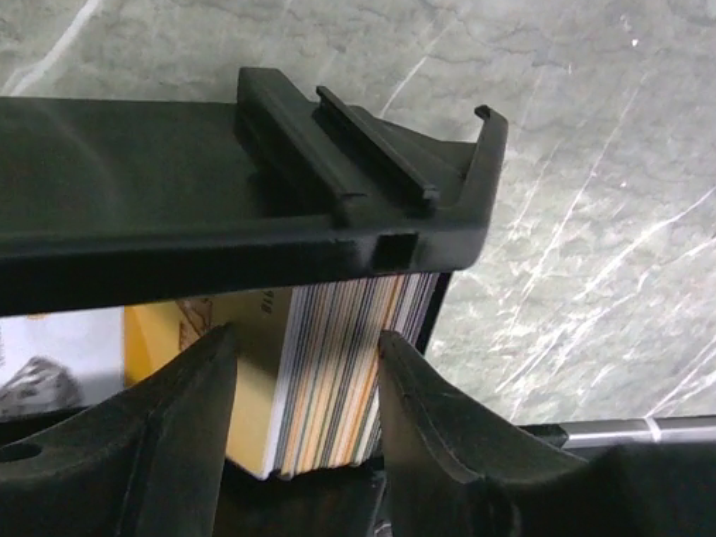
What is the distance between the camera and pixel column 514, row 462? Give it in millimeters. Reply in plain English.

72 mm, roughly.

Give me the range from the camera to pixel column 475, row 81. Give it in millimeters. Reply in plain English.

The camera is 180 mm from pixel column 475, row 81.

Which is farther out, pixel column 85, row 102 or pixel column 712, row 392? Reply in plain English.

The more distant is pixel column 712, row 392.

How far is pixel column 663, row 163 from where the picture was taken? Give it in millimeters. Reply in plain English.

Pixel column 663, row 163 sits about 237 mm away.

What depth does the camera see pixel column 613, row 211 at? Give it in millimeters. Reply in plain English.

Maybe 242 mm.

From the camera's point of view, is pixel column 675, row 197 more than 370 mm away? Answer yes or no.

no

